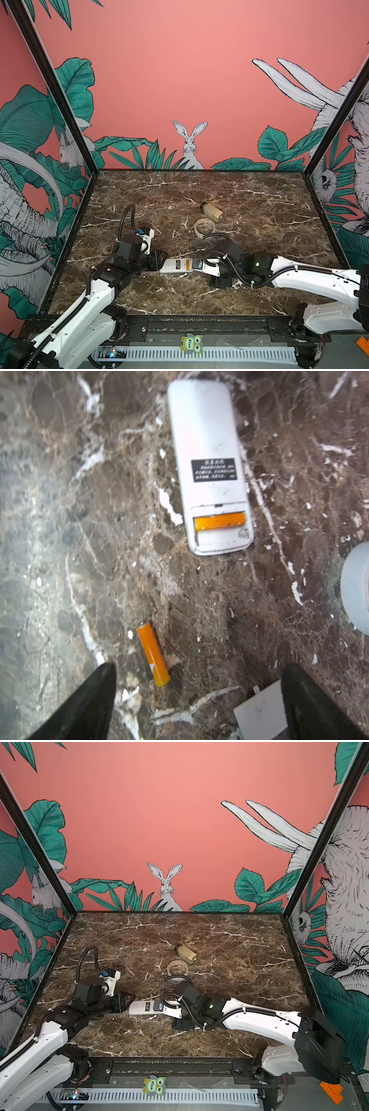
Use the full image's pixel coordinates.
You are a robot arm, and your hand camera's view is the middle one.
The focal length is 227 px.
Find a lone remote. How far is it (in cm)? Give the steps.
Location: (205, 442)
Endpoints: (194, 379), (223, 553)
Span in the image = sqrt((223 - 194)**2 + (553 - 379)**2) = 176 px
Physical span ~ 13.4 cm
Distance from the camera = focal length * physical span / span in the image = 227 * 13.4 / 176 = 17.3 cm
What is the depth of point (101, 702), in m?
0.079
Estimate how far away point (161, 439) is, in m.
0.190
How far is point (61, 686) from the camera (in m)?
0.155
